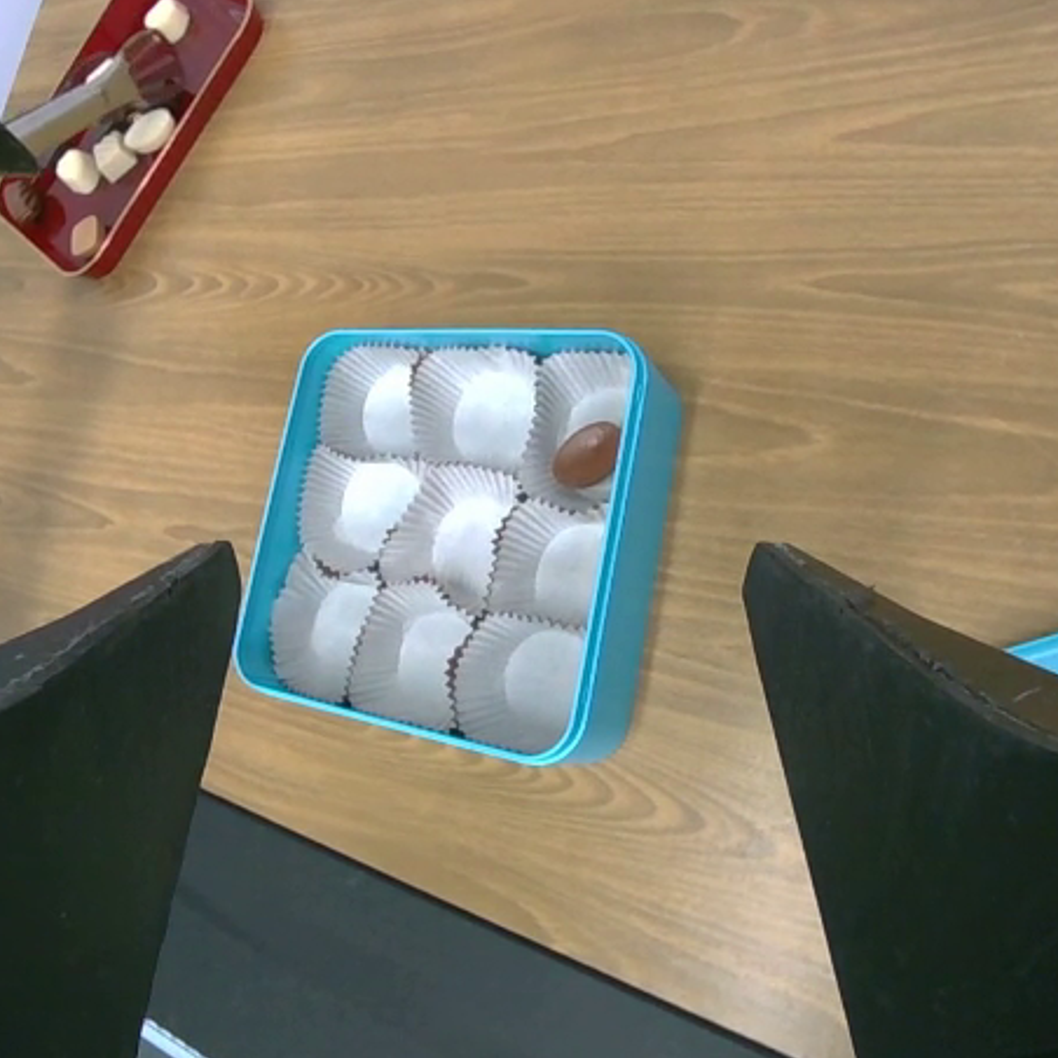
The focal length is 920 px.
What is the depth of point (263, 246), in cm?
58.9
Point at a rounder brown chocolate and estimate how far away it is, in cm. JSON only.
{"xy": [586, 457], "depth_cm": 42.3}
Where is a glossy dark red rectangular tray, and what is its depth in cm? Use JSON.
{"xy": [223, 36], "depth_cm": 65.8}
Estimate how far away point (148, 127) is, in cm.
64.3
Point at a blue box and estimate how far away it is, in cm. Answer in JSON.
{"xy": [654, 417], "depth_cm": 39.7}
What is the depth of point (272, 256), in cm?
58.2
